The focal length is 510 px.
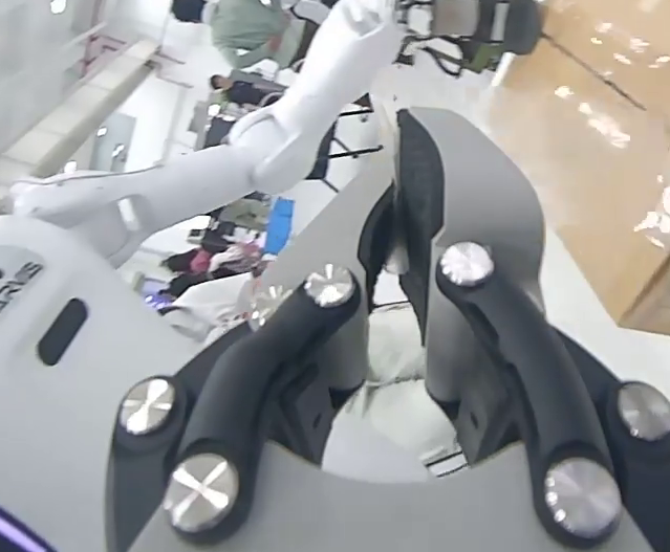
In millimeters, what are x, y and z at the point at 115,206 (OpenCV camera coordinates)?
(-280, -90, 671)

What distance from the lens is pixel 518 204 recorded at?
0.093 m

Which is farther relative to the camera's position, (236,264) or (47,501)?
(236,264)

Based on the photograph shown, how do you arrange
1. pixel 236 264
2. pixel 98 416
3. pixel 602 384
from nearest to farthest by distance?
1. pixel 602 384
2. pixel 98 416
3. pixel 236 264

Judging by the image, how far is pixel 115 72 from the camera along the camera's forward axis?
20.596ft

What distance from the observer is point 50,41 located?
19.800 ft

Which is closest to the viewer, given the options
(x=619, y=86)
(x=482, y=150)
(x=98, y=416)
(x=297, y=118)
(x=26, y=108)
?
(x=482, y=150)

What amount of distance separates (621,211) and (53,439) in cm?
45.3

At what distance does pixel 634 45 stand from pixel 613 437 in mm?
352

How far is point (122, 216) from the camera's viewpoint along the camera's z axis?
68.1 cm

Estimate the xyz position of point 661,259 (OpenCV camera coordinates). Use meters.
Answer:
(0.190, -0.006, 0.276)

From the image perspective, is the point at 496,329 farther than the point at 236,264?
No

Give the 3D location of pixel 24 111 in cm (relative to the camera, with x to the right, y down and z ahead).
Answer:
(-374.0, -194.7, 610.0)

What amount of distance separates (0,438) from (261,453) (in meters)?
0.427

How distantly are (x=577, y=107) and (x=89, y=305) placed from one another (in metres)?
0.472

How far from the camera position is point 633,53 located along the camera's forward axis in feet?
1.008

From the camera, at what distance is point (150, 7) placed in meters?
6.204

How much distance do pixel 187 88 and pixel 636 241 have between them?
6.550 metres

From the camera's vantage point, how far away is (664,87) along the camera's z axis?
279mm

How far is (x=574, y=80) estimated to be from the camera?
1.231 feet

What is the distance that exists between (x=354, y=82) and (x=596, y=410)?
0.638 m

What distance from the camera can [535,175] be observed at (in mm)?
420

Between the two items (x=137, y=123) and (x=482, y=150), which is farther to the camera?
(x=137, y=123)
